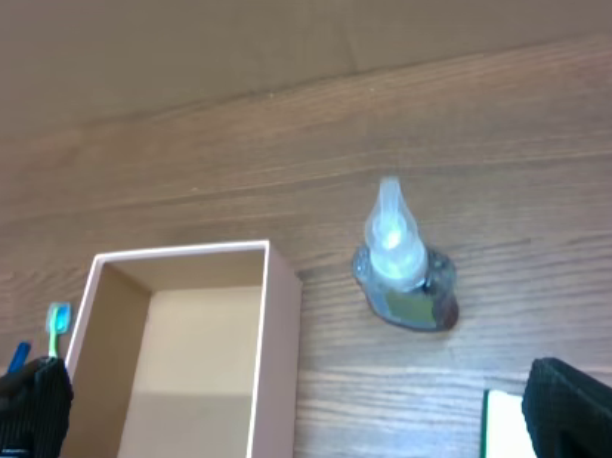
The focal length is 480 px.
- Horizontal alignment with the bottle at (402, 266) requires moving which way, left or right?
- The answer is right.
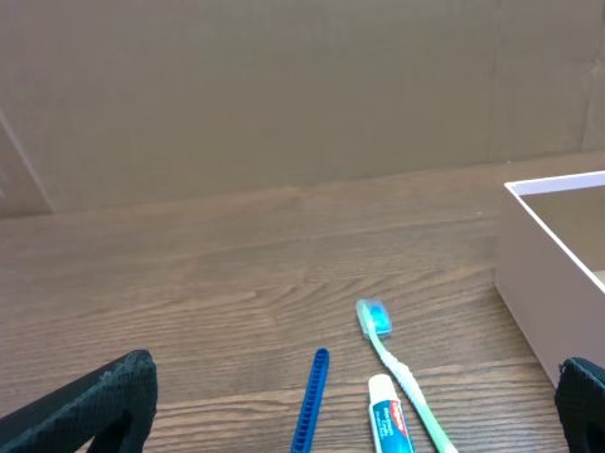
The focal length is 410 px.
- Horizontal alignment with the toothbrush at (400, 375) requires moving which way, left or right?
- The answer is right.
